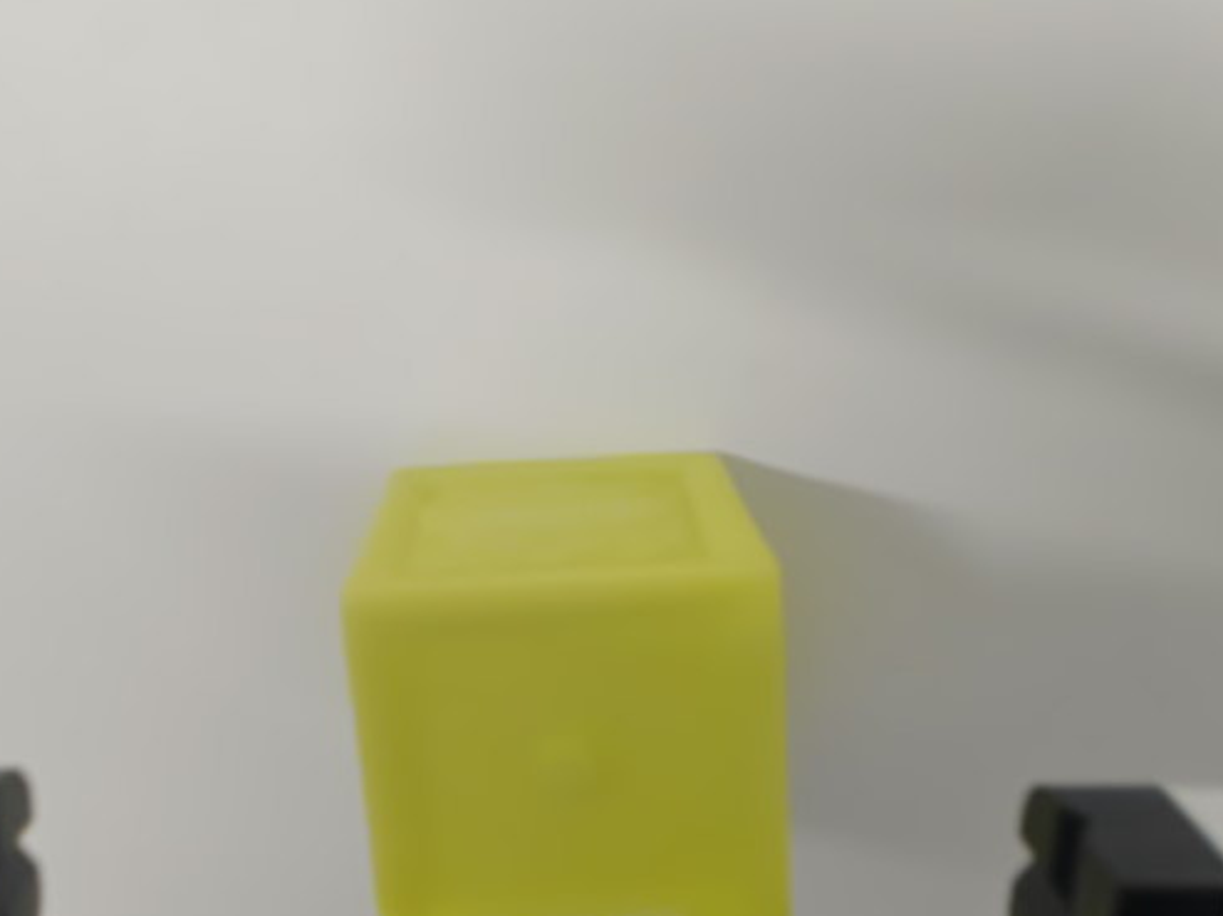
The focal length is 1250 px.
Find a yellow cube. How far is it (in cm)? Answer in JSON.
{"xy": [563, 625], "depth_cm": 14.9}
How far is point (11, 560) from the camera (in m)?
0.204
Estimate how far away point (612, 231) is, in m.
0.190
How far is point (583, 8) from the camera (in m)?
0.182
